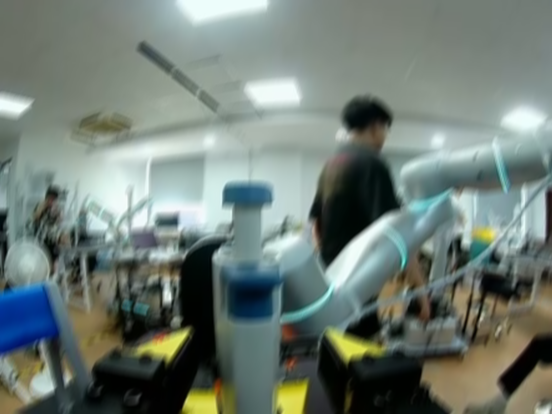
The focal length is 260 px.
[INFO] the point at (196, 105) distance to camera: 333 centimetres
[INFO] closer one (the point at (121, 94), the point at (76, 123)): the point at (121, 94)
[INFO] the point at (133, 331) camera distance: 193 centimetres
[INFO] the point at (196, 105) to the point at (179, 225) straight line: 311 centimetres
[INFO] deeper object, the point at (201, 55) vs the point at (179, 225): the point at (179, 225)
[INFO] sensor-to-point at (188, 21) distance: 162 centimetres
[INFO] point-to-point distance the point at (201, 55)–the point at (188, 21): 52 centimetres
